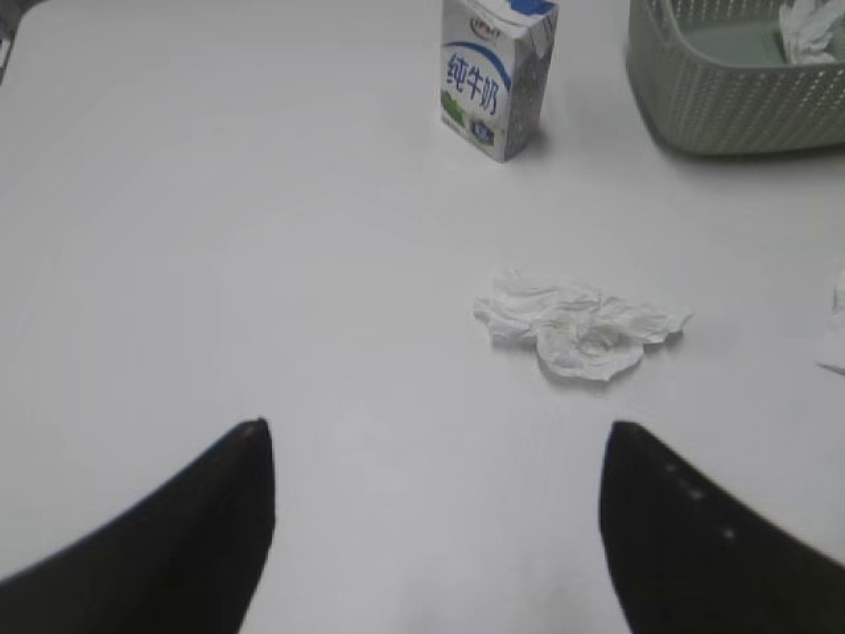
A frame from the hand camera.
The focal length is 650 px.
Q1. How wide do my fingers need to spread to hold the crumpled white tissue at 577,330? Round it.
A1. about 6cm

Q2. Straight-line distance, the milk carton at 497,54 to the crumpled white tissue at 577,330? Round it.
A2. about 17cm

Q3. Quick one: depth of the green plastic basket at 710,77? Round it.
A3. about 38cm

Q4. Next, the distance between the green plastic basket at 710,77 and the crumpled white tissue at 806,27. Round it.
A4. about 16cm

